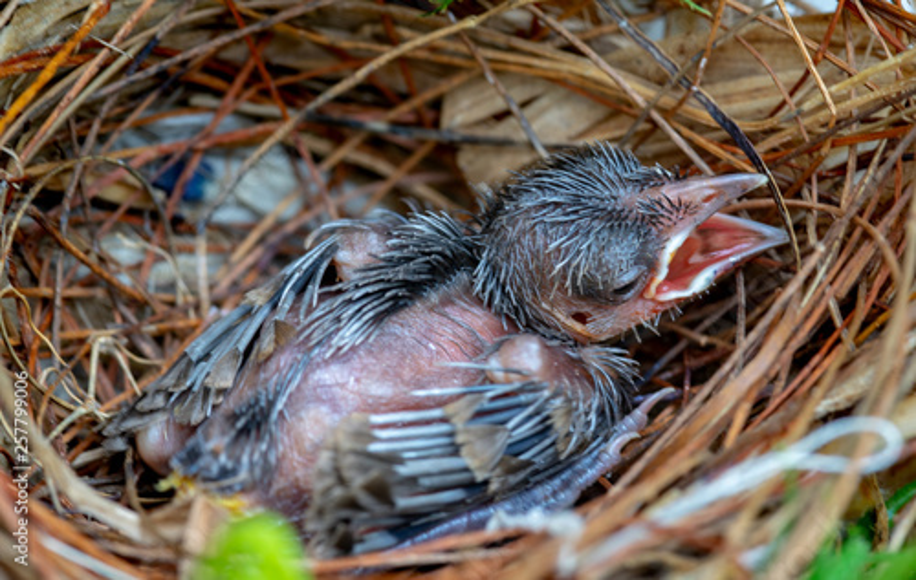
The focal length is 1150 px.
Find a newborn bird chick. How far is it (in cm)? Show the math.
Pixel: (446, 354)
Edge pixels: (160, 469), (759, 183)
Size in pixels = √((759 - 160)² + (469 - 183)²) = 664 px
Physical size ≈ 7.6 cm
Depth = focal length · physical size / size in pixels = 1150 · 7.6 / 664 = 13.2 cm
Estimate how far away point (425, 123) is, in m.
0.177
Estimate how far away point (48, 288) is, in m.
0.151
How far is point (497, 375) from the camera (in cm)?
12.9
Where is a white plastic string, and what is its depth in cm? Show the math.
Pixel: (752, 480)
Edge pixels: (557, 560), (894, 425)
Size in pixels = √((894 - 557)² + (560 - 425)²) = 363 px
Physical size ≈ 3.3 cm
Depth = focal length · physical size / size in pixels = 1150 · 3.3 / 363 = 10.5 cm
